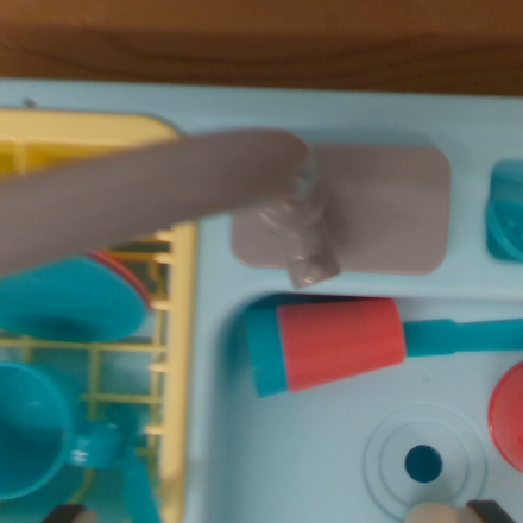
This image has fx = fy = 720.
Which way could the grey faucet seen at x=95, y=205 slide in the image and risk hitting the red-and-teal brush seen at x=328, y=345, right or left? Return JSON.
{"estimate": "right"}

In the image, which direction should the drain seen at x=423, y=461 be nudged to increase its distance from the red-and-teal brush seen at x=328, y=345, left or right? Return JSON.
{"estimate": "right"}

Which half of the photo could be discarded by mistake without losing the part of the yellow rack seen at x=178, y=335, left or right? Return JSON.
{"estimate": "right"}

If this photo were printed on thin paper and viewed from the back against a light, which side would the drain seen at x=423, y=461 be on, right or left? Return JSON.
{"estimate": "left"}

